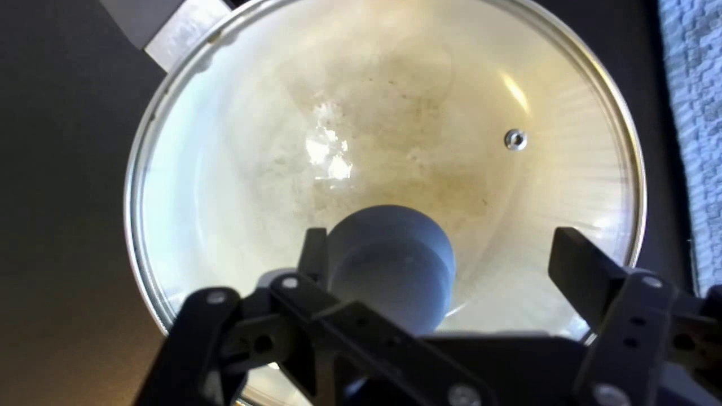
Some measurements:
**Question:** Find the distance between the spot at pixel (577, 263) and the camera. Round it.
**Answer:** I'd estimate 0.14 m.

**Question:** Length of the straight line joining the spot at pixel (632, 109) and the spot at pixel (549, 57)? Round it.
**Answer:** About 0.10 m apart.

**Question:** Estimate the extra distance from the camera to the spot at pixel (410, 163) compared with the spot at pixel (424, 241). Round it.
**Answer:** The spot at pixel (410, 163) is 0.09 m farther back.

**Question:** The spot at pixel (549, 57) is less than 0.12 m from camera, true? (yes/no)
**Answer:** No

